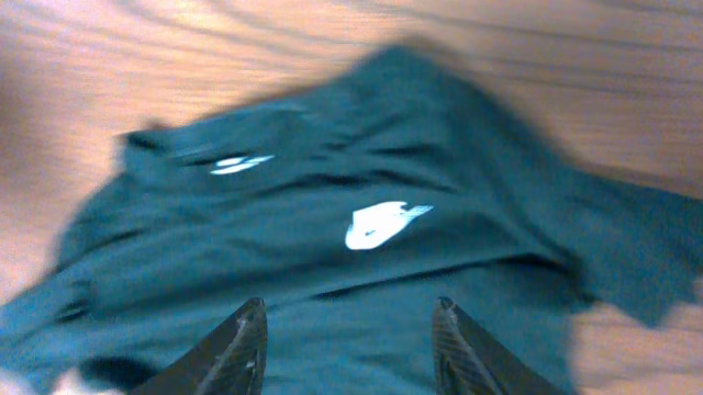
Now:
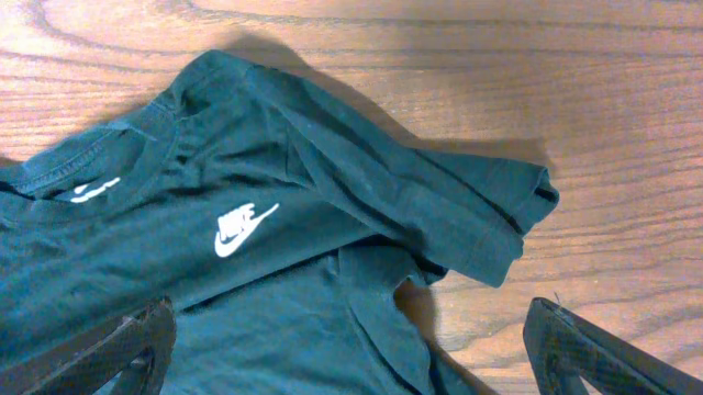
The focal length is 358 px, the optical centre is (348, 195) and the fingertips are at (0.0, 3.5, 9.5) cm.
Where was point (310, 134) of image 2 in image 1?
[478, 143]
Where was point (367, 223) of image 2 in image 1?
[525, 240]
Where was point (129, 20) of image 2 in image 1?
[300, 5]
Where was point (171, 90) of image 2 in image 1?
[338, 78]
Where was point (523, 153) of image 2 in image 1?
out of view
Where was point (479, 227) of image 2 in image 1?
[651, 263]
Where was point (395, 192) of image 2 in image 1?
[564, 215]
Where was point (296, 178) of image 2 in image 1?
[452, 183]
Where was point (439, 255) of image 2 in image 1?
[602, 285]
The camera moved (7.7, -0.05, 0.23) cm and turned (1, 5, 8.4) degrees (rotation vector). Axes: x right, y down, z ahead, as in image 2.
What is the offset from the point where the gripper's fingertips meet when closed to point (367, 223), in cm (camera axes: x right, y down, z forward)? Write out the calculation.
Match in image 1: (525, 240)
Lens distortion: small
Without the rotation = (525, 240) rotated by (-1, -5, -8.4) degrees = (493, 221)
Shift in x = 493 - 367 = 126 px
Pixels from centre = 493 - 348 = 145 px
Depth = (focal length · move right - pixels from centre · move ahead) / shift = (358 · 7.7 - 145 · 0.23) / 126 = (2756.6 - 33.35) / 126 = 2723.25 / 126 = 21.6 cm
Right of the camera = (x - centre x) · depth / focal length = (367 - 348) · 21.6 / 358 = 1.1 cm
Down from the camera = (y - centre y) · depth / focal length = (223 - 195) · 21.6 / 358 = 1.7 cm
Offset = (right, down, depth) - fingertips = (1.1, 1.7, 21.6) - (0.0, 3.5, 9.5) = (1.1, -1.8, 12.1) cm
Is that point where the fingertips would close? no
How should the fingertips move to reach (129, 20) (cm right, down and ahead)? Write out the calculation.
Match in image 1: (300, 5)
Lens distortion: small
Without the rotation = (300, 5) rotated by (-1, -5, -8.4) degrees = (241, 21)
Shift in x = 241 - 129 = 112 px
Pixels from centre = 241 - 348 = -107 px
Depth = (focal length · move right - pixels from centre · move ahead) / shift = (358 · 7.7 - (-107) · 0.23) / 112 = (2756.6 - (-24.61)) / 112 = 2781.21 / 112 = 24.8 cm
Right of the camera ≈ -15.4 cm
Down from the camera ≈ -12.4 cm
Offset = (right, down, depth) - fingertips = (-15.4, -12.4, 24.8) - (0.0, 3.5, 9.5) = (-15.4, -15.9, 15.3) cm
Is that point where the fingertips would close? no
